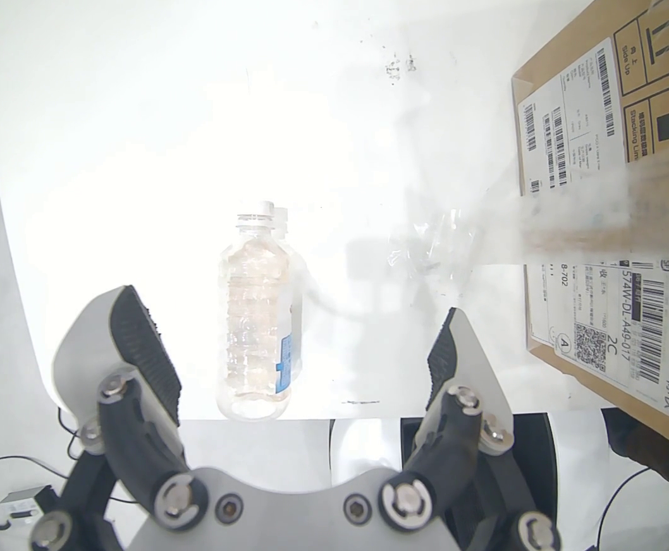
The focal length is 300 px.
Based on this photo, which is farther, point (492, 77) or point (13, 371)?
point (13, 371)

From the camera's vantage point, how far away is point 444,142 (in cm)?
27.1

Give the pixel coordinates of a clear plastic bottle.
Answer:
(253,326)

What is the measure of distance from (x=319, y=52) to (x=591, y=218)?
9.36 inches

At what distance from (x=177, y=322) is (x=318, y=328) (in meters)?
0.14

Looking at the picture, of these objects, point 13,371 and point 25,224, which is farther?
point 13,371

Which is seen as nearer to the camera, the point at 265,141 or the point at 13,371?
the point at 265,141

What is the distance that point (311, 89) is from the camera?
0.863 ft

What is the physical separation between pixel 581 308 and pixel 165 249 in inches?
13.51

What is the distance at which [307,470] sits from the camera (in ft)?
3.35

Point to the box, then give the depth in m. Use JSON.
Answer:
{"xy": [617, 161], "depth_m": 0.175}

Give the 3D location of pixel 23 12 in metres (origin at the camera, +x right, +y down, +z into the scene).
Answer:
(-0.306, -0.267, 0.246)

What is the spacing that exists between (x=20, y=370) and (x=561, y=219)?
5.167 feet

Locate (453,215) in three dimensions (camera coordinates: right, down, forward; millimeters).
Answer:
(102, -52, 279)

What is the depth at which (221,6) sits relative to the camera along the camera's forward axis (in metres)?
0.25

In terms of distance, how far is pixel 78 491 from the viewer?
0.200 ft

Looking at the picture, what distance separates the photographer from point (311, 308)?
0.943 feet

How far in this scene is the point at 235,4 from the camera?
0.25 meters

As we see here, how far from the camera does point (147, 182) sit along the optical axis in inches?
10.64
